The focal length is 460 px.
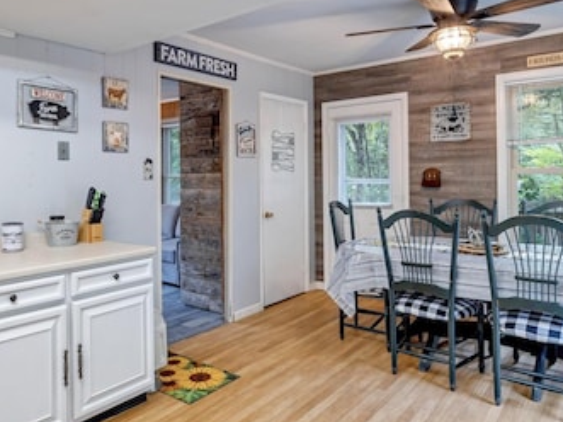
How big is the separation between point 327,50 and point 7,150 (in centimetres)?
289

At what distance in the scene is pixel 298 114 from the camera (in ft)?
16.3

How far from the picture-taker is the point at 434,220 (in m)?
2.84

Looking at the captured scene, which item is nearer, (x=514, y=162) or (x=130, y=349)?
(x=130, y=349)

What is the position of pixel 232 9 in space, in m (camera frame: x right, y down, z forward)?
(-0.27, -1.06, 2.31)

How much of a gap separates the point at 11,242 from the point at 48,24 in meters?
1.23

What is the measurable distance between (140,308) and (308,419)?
108cm

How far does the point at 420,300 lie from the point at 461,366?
1.82 feet

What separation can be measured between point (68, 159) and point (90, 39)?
2.51 ft

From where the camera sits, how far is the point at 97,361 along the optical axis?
234 centimetres

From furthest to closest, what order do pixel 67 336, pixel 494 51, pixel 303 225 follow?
pixel 303 225, pixel 494 51, pixel 67 336

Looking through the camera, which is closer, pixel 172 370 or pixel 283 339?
pixel 172 370

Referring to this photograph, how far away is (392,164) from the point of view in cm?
478

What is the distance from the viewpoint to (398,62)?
4607 millimetres

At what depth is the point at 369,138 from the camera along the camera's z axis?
4968 mm

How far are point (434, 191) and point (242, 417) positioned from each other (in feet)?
9.55

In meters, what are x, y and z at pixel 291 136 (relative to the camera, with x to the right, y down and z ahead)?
(0.08, -0.80, 4.87)

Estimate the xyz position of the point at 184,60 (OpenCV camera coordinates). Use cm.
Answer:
(-79, -121, 353)

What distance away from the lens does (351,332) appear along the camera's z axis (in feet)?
12.9

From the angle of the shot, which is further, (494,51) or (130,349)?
(494,51)

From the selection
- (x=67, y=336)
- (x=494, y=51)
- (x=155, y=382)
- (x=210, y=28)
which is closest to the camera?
(x=67, y=336)

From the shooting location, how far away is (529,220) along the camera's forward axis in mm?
2567

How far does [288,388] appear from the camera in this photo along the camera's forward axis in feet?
9.58
